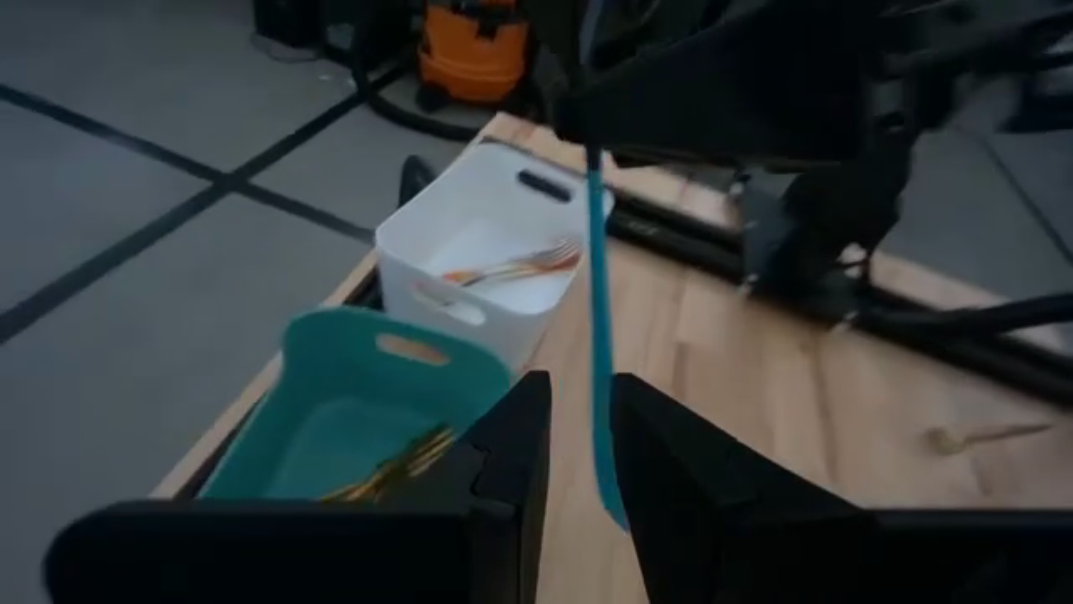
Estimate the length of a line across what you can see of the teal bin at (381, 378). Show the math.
Actual size ≈ 10.6 cm
Edge pixels: (302, 318), (372, 470)
Apparent size = √((372 − 302)² + (470 − 318)²) = 167 px
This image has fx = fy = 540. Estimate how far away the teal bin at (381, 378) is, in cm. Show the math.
Distance from the camera = focal length × actual size / apparent size = 540 × 10.6 / 167 = 34.3 cm
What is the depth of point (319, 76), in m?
2.420
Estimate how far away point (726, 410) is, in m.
0.452
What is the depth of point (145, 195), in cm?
163.2
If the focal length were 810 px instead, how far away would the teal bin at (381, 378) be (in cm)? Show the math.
Distance from the camera = focal length × actual size / apparent size = 810 × 10.6 / 167 = 51.4 cm
